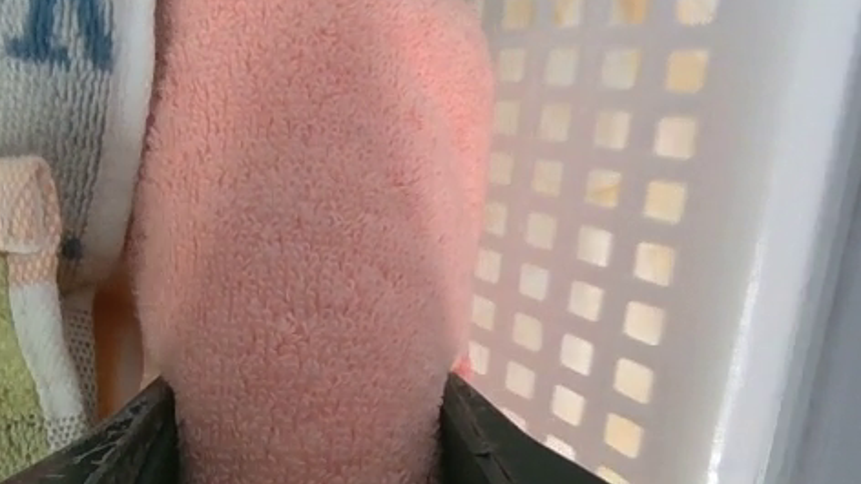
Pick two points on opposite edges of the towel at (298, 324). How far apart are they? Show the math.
Actual size ≈ 5.4 cm
Endpoints: (139, 312), (465, 337)
Size in pixels = √((465 - 139)² + (337 - 312)²) = 327 px
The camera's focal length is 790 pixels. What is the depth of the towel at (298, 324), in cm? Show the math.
Depth = focal length · actual size / size in pixels = 790 · 5.4 / 327 = 13.0 cm
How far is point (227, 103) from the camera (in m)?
0.126
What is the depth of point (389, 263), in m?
0.124
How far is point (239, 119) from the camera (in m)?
0.125
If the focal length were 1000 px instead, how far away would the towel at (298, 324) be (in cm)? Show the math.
Depth = focal length · actual size / size in pixels = 1000 · 5.4 / 327 = 16.5 cm
